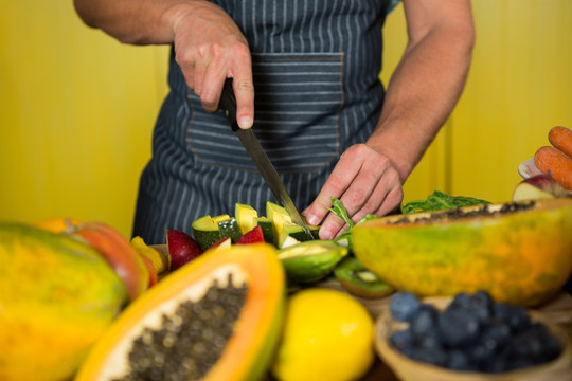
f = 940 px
Checking the kiwi slice @ (360, 279) against the apron pocket @ (280, 114), the farther from the camera turns out to be the apron pocket.
The range from the camera to the spot at pixel (197, 24) is 120.8 centimeters.
Of the pair the spot at pixel (546, 188) and the spot at pixel (307, 52), the one farther out is the spot at pixel (307, 52).
The direct distance between the kiwi slice @ (360, 279) and the apron pocket @ (280, 114) works out to 52.5 centimeters.
